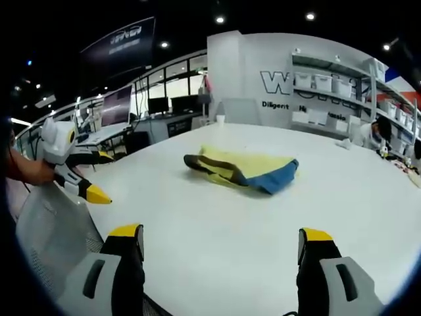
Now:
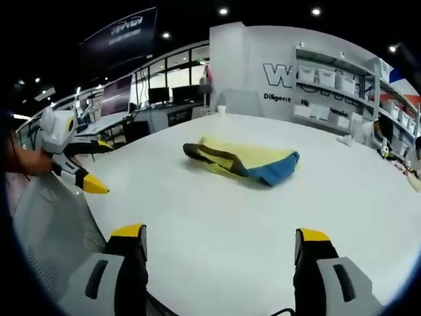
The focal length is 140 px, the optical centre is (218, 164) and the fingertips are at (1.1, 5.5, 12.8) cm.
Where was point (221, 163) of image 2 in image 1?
[221, 173]
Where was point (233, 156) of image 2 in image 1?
[233, 166]
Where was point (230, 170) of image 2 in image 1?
[230, 179]
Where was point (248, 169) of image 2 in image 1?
[248, 179]
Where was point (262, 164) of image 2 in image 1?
[262, 173]
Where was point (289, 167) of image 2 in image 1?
[288, 175]
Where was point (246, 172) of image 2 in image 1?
[246, 181]
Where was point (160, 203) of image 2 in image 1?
[161, 212]
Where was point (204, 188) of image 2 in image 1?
[204, 198]
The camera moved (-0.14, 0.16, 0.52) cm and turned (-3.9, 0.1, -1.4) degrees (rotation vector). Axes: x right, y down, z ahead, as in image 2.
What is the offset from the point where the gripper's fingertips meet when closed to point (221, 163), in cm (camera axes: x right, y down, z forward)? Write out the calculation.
In image 1: (221, 173)
Lens distortion: small
With the camera's turn undone = (221, 173) rotated by (3.9, -0.1, 1.4) degrees = (221, 164)
Parallax in y = 164 - 163 = 1 px, too small to triangulate
Depth by eye ~ 36.2 cm
Right of the camera = (x - centre x) * depth / focal length = (221 - 218) * 36.2 / 140 = 0.8 cm
Down from the camera = (y - centre y) * depth / focal length = (163 - 164) * 36.2 / 140 = -0.3 cm
Offset = (right, down, depth) - fingertips = (0.8, -0.3, 36.2) - (1.1, 5.5, 12.8) = (-0.3, -5.8, 23.4) cm
Is that point where the fingertips would close? no
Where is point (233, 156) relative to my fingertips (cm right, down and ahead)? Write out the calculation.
In image 1: (233, 166)
Lens distortion: small
With the camera's turn undone = (233, 166) rotated by (3.9, -0.1, 1.4) degrees = (233, 157)
Parallax in y = 157 - 156 = 1 px, too small to triangulate
Depth by eye ~ 33.5 cm
Right of the camera ~ 3.8 cm
Down from the camera ~ -2.0 cm
Offset = (right, down, depth) - fingertips = (3.8, -2.0, 33.5) - (1.1, 5.5, 12.8) = (2.7, -7.5, 20.7) cm
Is that point where the fingertips would close? no
